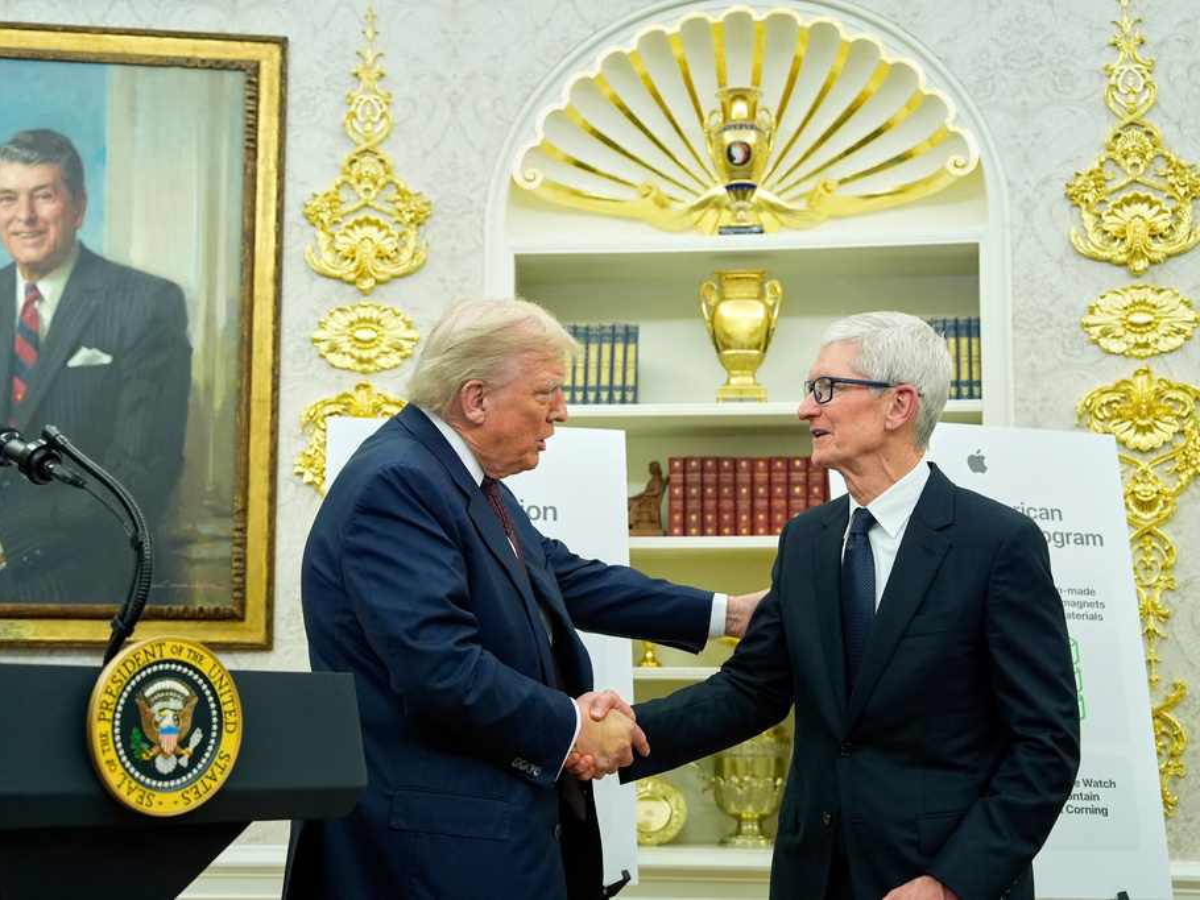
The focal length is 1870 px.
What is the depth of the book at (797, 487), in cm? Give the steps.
Opposite edges: (798, 457), (797, 515)
Actual size ≈ 14.8 cm
Apparent size = sqrt((798 - 797)^2 + (515 - 457)^2) = 58 px
Depth = focal length * actual size / apparent size = 1870 * 14.8 / 58 = 477.2 cm
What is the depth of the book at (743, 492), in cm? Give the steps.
Opposite edges: (744, 457), (743, 536)
Actual size ≈ 20.1 cm
Apparent size = sqrt((744 - 743)^2 + (536 - 457)^2) = 79 px
Depth = focal length * actual size / apparent size = 1870 * 20.1 / 79 = 475.8 cm
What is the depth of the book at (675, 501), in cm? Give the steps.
Opposite edges: (677, 457), (677, 536)
Actual size ≈ 20.3 cm
Apparent size = 536 - 457 = 79 px
Depth = focal length * actual size / apparent size = 1870 * 20.3 / 79 = 480.5 cm
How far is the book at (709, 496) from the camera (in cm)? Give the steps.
Opposite edges: (709, 456), (709, 536)
Actual size ≈ 20.4 cm
Apparent size = 536 - 456 = 80 px
Depth = focal length * actual size / apparent size = 1870 * 20.4 / 80 = 476.9 cm
